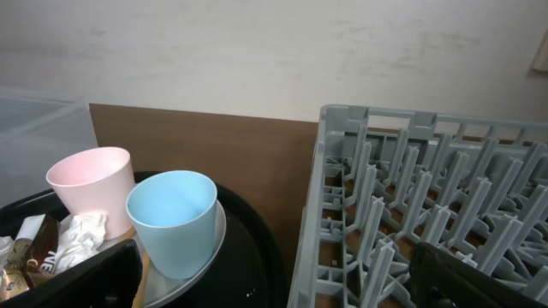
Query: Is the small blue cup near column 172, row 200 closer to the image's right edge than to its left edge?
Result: no
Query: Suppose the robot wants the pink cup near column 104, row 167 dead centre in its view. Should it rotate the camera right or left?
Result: left
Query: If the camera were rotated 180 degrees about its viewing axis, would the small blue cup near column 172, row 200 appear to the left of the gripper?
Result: no
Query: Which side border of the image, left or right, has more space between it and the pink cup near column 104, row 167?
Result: right
